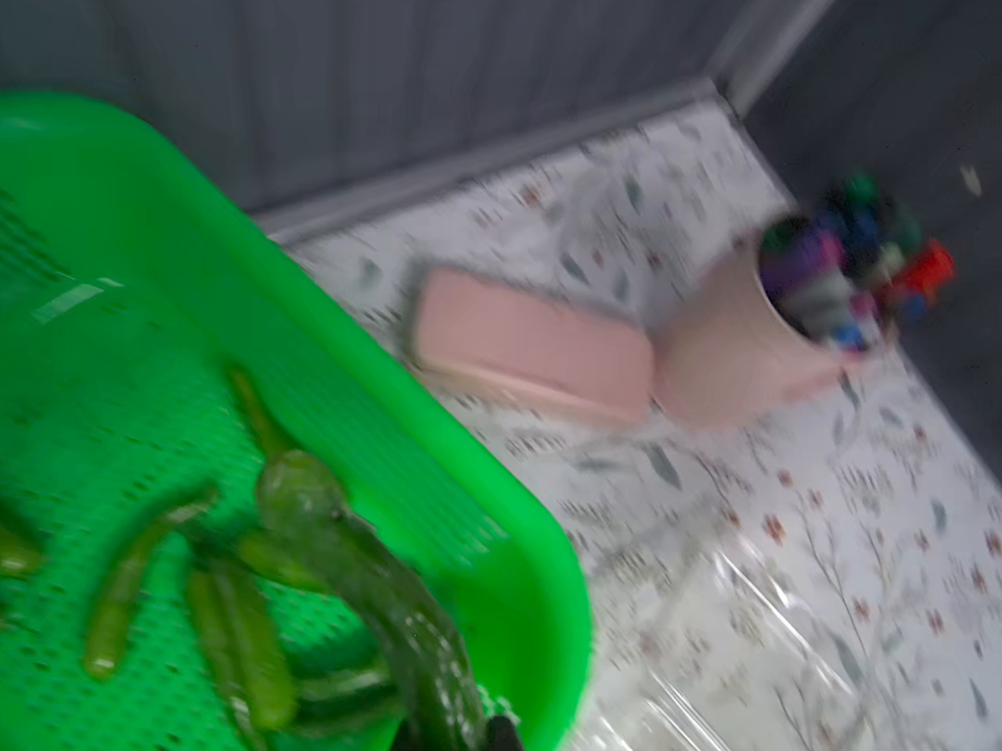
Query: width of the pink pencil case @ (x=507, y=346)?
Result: Around 7.3 cm, I'd say.
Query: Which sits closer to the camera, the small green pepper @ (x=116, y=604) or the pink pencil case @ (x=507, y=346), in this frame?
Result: Going with the small green pepper.
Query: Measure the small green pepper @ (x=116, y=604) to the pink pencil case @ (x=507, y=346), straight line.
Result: Around 25.4 cm.
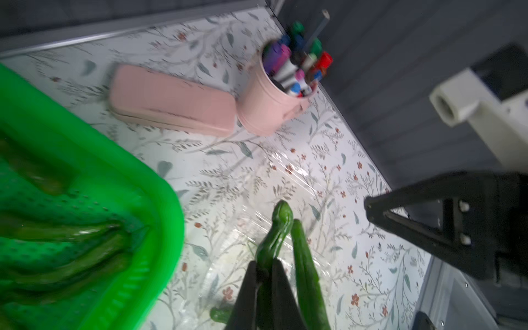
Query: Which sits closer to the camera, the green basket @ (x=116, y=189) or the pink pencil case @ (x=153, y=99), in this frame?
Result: Going with the green basket.
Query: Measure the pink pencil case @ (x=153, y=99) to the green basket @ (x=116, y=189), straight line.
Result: Around 11.8 cm.
